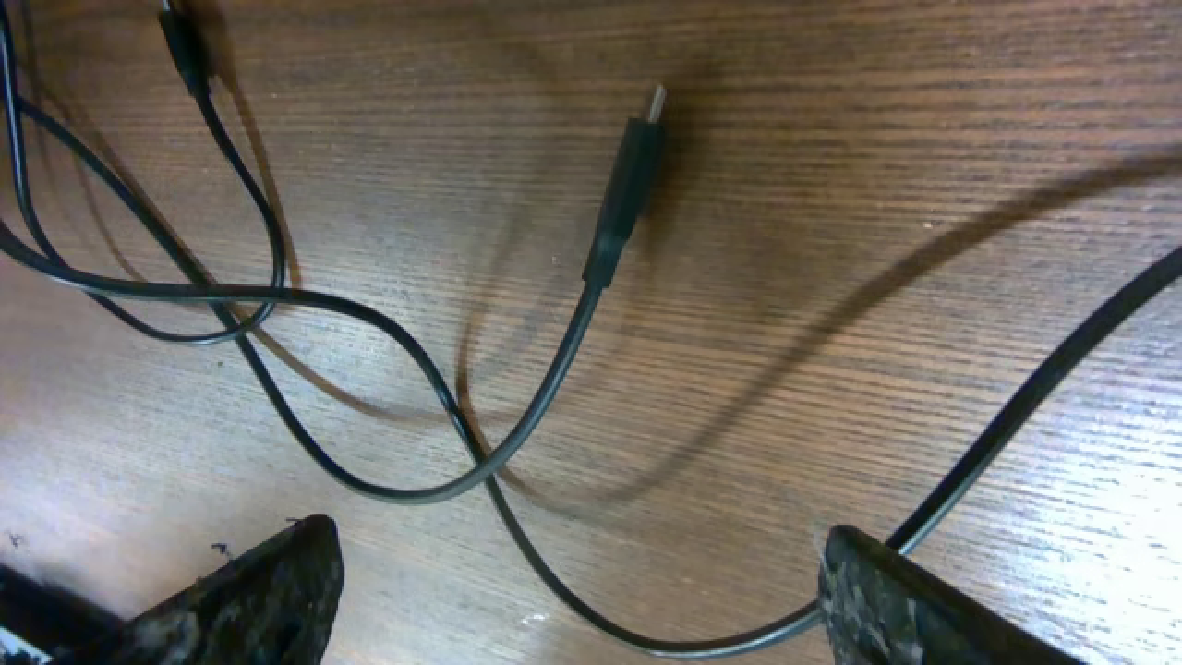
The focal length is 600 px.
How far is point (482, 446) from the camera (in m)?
0.177
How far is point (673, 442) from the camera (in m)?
0.149
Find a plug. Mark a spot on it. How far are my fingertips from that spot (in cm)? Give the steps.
Where the fingertips would meet: pixel (584, 550), depth ≈ 9.5 cm
Plug: pixel (641, 145), depth ≈ 11.7 cm
Forward = object depth - fingertip depth = 11.7 - 9.5 = 2.2 cm
Right of the fingertips ≈ 1.1 cm
Down from the fingertips ≈ -7.1 cm
Straight-line distance = √(forward² + right² + down²) = √(2.2² + 1.1² + (-7.1)²) = 7.5 cm
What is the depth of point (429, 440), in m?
0.187
